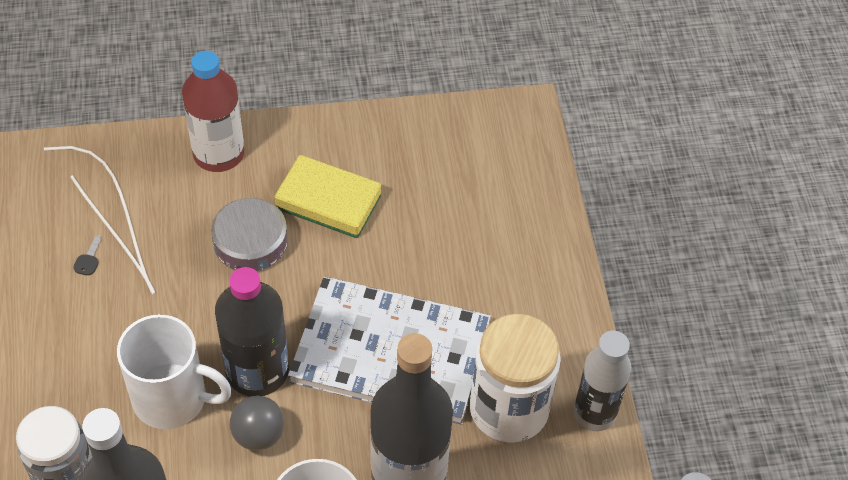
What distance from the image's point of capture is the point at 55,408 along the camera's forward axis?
1.374 metres

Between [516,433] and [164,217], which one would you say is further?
[164,217]

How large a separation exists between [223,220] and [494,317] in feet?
1.068

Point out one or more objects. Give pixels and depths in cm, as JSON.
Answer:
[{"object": "mug", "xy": [161, 358], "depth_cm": 150.7}]

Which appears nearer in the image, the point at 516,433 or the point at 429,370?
the point at 429,370

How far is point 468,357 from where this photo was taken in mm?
1523

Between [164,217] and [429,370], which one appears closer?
[429,370]

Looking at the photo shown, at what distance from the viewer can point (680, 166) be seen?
2.466 m

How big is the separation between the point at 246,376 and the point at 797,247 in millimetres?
1228

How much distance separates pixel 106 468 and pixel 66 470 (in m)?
0.204

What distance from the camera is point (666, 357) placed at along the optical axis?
7.371ft

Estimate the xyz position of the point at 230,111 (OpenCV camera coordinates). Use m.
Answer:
(-0.220, -0.146, 1.598)

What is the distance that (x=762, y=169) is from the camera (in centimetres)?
246.7

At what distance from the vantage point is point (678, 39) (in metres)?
2.636

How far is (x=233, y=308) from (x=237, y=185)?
303 mm

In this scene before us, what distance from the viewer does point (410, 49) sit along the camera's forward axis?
8.538 ft

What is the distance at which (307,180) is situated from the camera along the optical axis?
1639 mm

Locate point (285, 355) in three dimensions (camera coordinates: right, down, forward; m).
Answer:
(-0.146, 0.122, 1.485)
